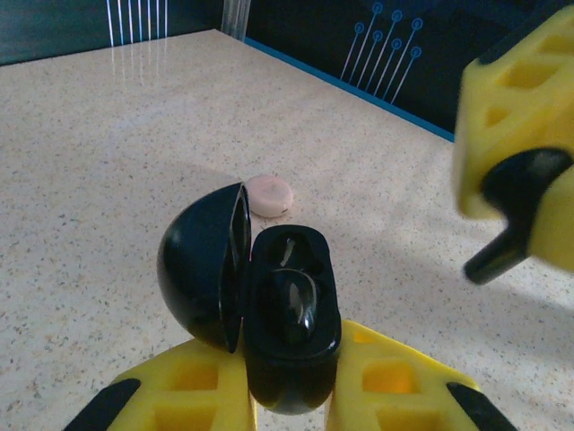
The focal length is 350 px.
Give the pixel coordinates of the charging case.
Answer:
[291,269]

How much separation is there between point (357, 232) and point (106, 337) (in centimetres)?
23.7

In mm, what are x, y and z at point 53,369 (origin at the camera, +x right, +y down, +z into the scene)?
(-136, 90, 200)

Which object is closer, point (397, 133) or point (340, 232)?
point (340, 232)

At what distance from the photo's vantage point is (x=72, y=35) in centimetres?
46.9

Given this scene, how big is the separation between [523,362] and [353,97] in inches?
18.42

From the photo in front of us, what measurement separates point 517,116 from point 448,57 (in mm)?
602

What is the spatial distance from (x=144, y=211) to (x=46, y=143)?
13.2 centimetres

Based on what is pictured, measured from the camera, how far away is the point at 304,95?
566 mm

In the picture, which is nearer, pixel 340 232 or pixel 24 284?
pixel 24 284

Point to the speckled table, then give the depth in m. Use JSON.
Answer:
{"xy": [108, 162], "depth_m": 0.339}

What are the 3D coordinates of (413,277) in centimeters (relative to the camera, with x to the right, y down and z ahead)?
(11.9, 5.8, 32.8)

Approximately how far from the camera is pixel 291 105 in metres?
0.527

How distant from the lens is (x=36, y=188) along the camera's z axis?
0.964ft

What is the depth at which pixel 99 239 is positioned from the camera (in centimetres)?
27.2

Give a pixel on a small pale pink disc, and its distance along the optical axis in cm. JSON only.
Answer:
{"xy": [269, 195], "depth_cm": 33.1}

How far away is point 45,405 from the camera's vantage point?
0.187 m

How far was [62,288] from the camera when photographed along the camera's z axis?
23.6 centimetres

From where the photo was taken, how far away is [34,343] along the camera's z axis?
20.8 centimetres
